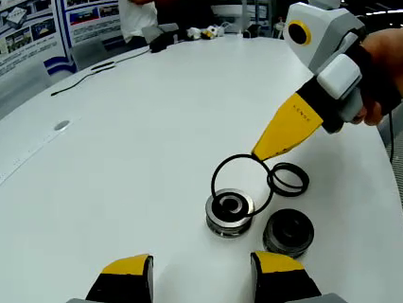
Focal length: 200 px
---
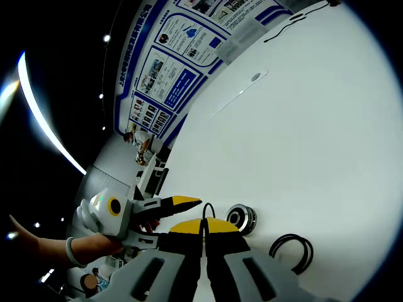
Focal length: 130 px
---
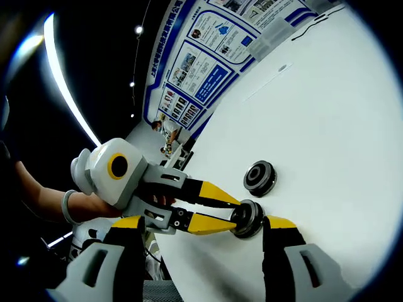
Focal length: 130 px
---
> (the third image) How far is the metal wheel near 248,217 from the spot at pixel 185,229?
~6.4 cm.
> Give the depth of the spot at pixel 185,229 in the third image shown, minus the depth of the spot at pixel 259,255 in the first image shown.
2.0 cm.
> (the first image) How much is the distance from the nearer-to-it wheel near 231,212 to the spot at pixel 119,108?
~32.9 cm.
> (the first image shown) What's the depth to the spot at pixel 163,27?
~135.6 cm.
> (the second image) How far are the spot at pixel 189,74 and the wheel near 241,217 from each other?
~240.1 cm.
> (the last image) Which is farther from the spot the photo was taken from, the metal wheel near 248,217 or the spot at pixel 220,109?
The spot at pixel 220,109.
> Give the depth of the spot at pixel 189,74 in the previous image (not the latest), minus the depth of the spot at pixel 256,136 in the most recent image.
176.6 cm.
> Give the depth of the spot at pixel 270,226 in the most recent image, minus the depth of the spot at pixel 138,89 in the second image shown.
-227.8 cm.
